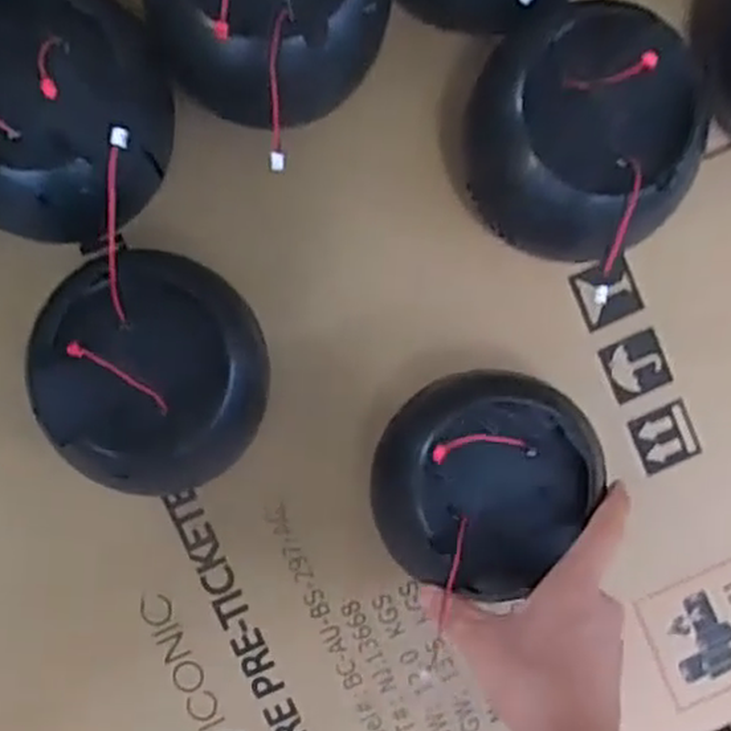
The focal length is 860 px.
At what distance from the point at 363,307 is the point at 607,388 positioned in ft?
0.541

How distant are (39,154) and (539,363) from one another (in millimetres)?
318

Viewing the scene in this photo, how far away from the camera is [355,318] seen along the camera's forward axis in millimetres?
566

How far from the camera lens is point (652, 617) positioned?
0.553 meters

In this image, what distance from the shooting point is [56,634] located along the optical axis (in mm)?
524

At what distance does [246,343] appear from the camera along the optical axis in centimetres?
47.3

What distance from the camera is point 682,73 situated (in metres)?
0.520

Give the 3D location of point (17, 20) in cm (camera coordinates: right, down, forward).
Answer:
(-17.5, -16.5, 46.6)

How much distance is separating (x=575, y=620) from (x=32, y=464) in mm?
342

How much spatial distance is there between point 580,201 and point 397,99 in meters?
0.156

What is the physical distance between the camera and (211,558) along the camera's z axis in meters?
0.527

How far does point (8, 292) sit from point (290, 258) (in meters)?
0.174

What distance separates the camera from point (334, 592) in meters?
0.532

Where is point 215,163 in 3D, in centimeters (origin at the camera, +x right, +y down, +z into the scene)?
(-9.4, -11.6, 55.9)

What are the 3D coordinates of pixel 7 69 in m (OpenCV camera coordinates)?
(-0.184, -0.144, 0.470)

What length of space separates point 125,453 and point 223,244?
16.3 cm

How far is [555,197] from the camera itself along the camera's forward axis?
501 mm

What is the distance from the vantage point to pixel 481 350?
56.8 centimetres
